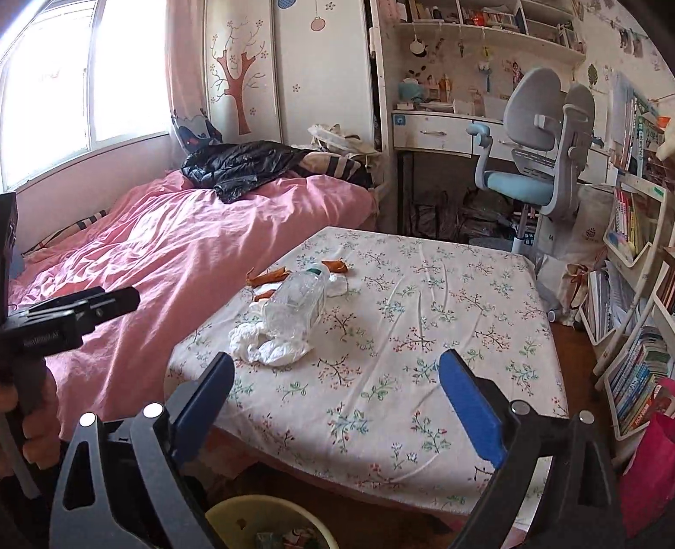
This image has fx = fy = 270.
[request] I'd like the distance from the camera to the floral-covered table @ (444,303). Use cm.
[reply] about 39.0cm
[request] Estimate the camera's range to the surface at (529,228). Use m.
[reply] about 1.289m
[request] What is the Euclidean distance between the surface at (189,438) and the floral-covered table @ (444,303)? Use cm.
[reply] about 39.1cm
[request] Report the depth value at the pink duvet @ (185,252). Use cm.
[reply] about 46.4cm
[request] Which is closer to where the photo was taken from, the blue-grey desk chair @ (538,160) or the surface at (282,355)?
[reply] the surface at (282,355)
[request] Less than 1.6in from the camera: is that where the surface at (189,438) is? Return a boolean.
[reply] false
